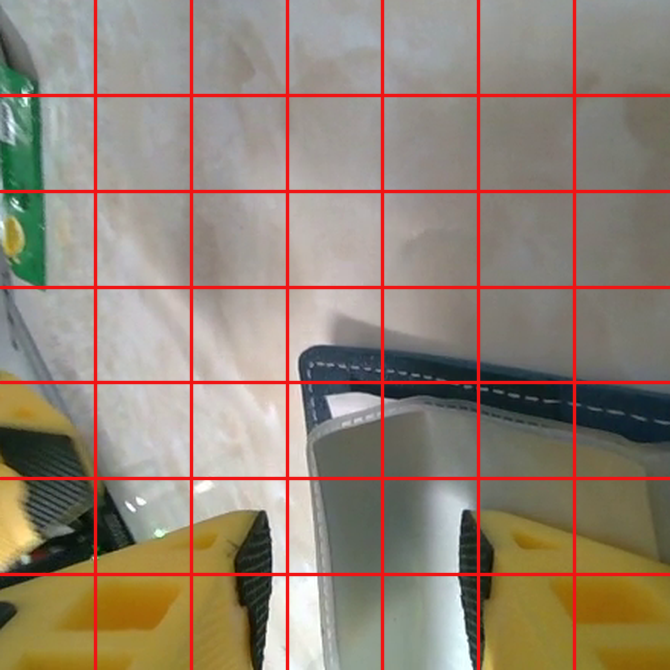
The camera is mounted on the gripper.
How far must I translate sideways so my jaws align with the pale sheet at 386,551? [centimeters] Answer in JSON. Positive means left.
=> {"left_cm": -0.4}
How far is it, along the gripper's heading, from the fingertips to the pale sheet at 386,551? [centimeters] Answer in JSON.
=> {"answer_cm": 1.1}
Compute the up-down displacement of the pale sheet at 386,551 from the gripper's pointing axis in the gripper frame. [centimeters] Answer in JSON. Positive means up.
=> {"up_cm": -1.5}
